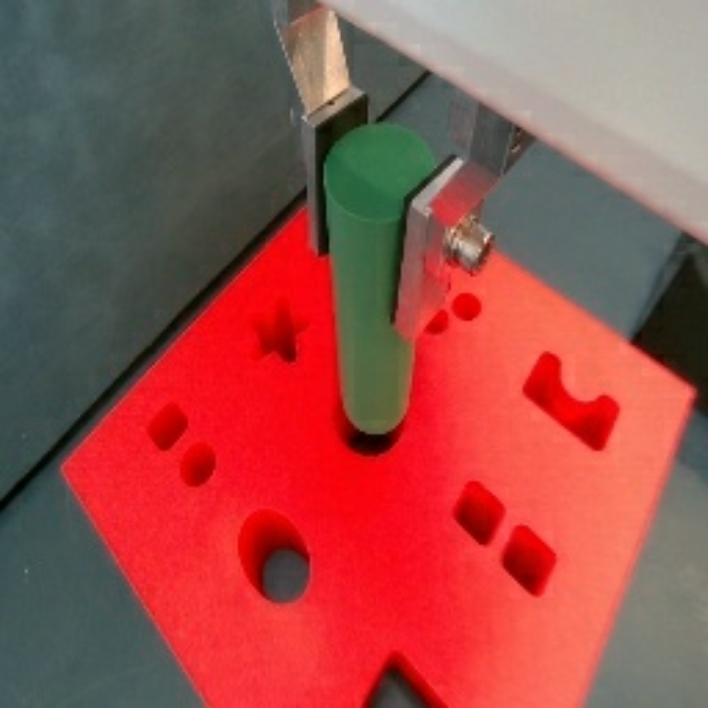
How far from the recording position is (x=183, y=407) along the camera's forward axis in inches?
8.91

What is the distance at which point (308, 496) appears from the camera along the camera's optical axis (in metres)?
0.203

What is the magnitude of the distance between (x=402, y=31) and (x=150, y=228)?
255 millimetres

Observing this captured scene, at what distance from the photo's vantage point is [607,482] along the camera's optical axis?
0.646ft

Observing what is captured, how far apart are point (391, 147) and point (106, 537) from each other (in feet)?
0.593

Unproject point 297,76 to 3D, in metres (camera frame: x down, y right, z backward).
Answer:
(-0.058, -0.013, -0.119)

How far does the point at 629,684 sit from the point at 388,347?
180 mm

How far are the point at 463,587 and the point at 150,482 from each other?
0.150 m

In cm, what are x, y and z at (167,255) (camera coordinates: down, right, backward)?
(-5.2, -12.3, -29.7)

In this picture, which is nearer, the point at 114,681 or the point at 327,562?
the point at 327,562

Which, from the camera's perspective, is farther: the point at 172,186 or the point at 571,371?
the point at 172,186

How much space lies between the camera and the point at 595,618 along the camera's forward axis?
174mm

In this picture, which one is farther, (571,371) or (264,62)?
(264,62)

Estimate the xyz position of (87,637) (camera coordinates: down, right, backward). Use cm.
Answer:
(11.2, -13.7, -22.8)

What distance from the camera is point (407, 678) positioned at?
190 mm

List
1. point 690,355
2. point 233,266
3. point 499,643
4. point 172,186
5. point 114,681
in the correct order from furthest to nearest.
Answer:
point 233,266, point 172,186, point 690,355, point 114,681, point 499,643

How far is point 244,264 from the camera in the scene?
0.330m

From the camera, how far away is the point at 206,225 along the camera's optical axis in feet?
1.017

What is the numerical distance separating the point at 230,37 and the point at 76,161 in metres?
0.129

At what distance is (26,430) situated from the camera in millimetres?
258

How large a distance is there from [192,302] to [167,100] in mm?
105

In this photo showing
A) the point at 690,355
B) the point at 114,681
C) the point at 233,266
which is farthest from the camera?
the point at 233,266

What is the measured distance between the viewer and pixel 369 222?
11.6 cm
